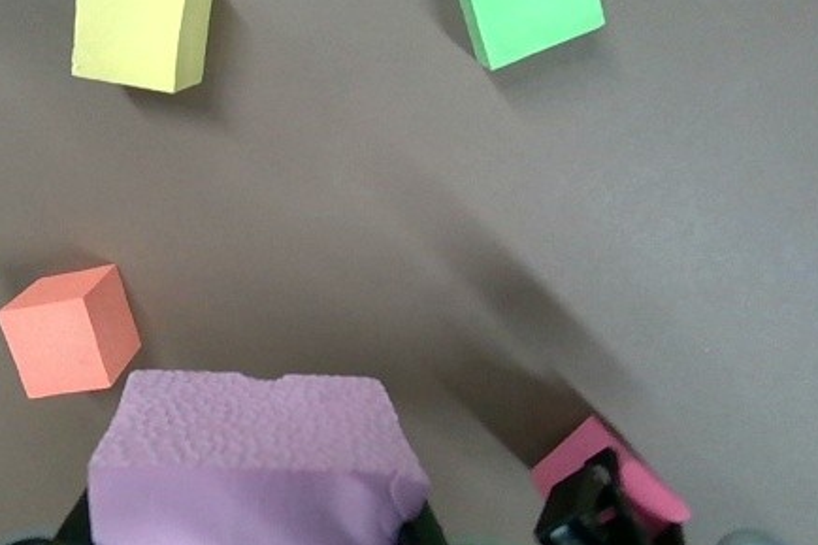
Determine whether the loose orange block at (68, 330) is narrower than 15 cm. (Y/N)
Y.
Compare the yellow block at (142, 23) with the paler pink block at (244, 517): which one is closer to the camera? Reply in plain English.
In the depth comparison of the yellow block at (142, 23) and the paler pink block at (244, 517), the closer one is the paler pink block.
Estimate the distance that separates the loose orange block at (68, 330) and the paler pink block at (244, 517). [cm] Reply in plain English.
A string stretched from the loose orange block at (68, 330) to the paler pink block at (244, 517) would measure 35.1 cm.
